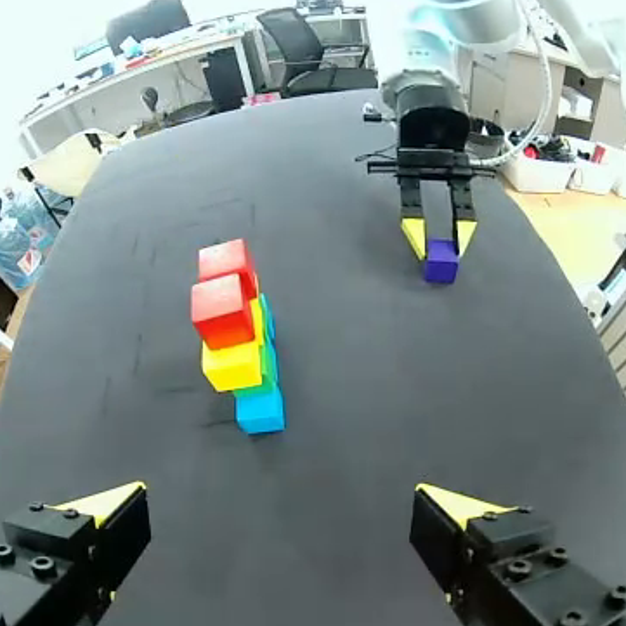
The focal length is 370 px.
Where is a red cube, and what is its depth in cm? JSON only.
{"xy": [221, 318], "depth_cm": 20.1}
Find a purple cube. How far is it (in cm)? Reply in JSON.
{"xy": [441, 262], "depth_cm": 30.6}
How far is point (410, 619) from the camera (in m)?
0.191
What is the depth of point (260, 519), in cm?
25.0
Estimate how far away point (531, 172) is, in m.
1.360
